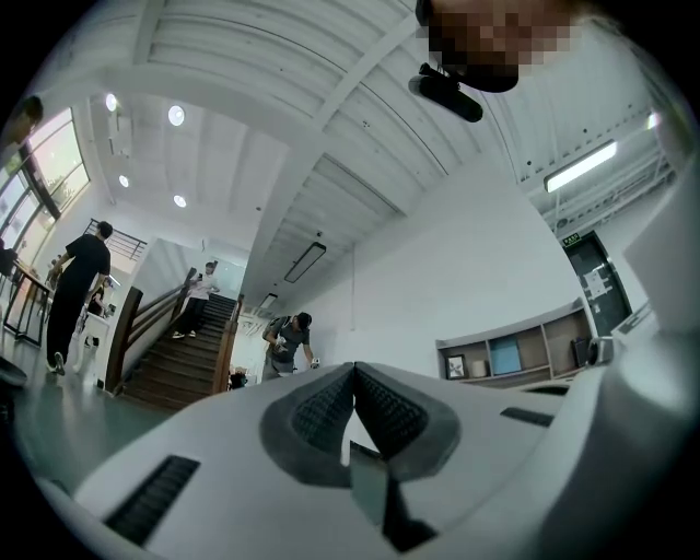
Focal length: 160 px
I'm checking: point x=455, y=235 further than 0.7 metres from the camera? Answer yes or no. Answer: yes
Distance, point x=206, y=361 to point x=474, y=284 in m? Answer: 3.7 metres
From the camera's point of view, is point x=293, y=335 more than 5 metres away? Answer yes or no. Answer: no
